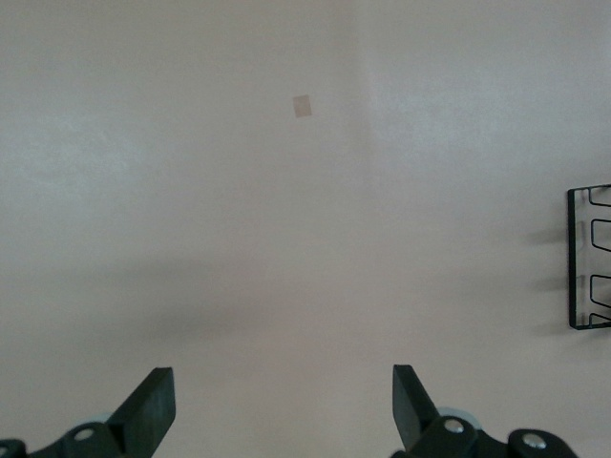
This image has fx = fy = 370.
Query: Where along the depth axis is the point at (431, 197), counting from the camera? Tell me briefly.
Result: The distance between the lens and the point at (431, 197) is 563 mm.
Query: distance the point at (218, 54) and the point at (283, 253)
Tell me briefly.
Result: Measured point to point, the point at (218, 54) and the point at (283, 253) are 305 mm apart.
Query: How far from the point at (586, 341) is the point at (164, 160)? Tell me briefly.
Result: The estimated distance from the point at (586, 341) to the point at (164, 160) is 727 mm.
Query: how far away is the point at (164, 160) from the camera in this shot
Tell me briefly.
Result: The point at (164, 160) appears at a camera distance of 549 mm.
